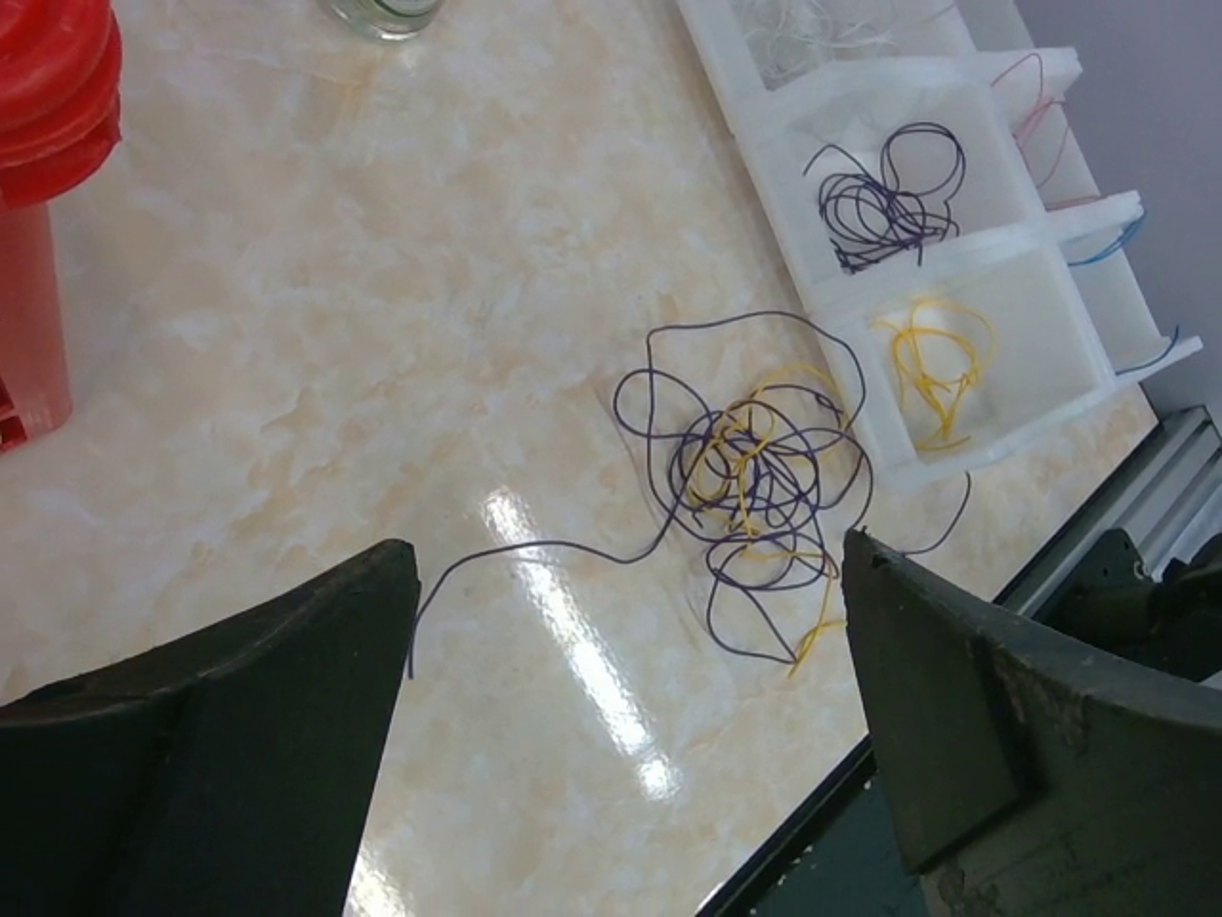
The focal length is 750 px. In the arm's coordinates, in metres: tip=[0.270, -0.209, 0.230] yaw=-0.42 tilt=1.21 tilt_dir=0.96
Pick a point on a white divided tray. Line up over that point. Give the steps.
White divided tray: pixel (816, 77)
Spot straight below the gripper: (413, 628)
Error right in the image ~ 0.191 m
Error up in the image ~ 0.322 m
Image right, in the arm's axes = (cos(yaw), sin(yaw)) = (cos(-0.42), sin(-0.42)) = (0.913, -0.408)
Image up, in the arm's axes = (-sin(yaw), cos(yaw)) = (0.408, 0.913)
Move = error right * image right + error up * image up = 0.191 * (0.913, -0.408) + 0.322 * (0.408, 0.913) = (0.306, 0.216) m
Target = tip + move = (0.270, -0.209) + (0.306, 0.216) = (0.576, 0.007) m
Length of the move = sqrt(0.306**2 + 0.216**2) = 0.375 m
Lined up to begin with (within 0.02 m)? 0.375 >= 0.02, so no
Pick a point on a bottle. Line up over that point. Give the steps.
Bottle: pixel (379, 27)
Spot straight below the gripper: (413, 628)
Error right in the image ~ -0.050 m
Error up in the image ~ 0.295 m
Image right, in the arm's axes = (cos(yaw), sin(yaw)) = (cos(-0.42), sin(-0.42)) = (0.913, -0.408)
Image up, in the arm's axes = (-sin(yaw), cos(yaw)) = (0.408, 0.913)
Move = error right * image right + error up * image up = -0.050 * (0.913, -0.408) + 0.295 * (0.408, 0.913) = (0.075, 0.290) m
Target = tip + move = (0.270, -0.209) + (0.075, 0.290) = (0.345, 0.081) m
Length of the move = sqrt(0.075**2 + 0.290**2) = 0.300 m
Lined up to begin with (within 0.02 m)? 0.300 >= 0.02, so no
